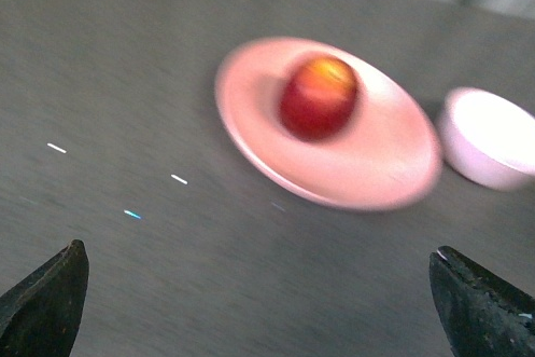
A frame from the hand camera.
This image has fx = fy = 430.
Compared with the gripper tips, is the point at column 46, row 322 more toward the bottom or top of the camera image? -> Bottom.
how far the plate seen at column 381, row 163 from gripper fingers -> 36.0 centimetres.
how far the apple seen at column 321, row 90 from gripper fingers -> 30.0 centimetres.
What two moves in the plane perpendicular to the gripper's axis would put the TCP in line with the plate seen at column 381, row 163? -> Right: 15.6 centimetres / down: 13.9 centimetres.
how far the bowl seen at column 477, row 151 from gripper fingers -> 41.2 centimetres.
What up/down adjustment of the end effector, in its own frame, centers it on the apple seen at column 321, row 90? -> Down: 5.9 centimetres.
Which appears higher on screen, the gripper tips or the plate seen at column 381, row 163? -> The plate seen at column 381, row 163.
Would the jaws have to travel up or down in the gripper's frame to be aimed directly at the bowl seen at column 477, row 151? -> Down.
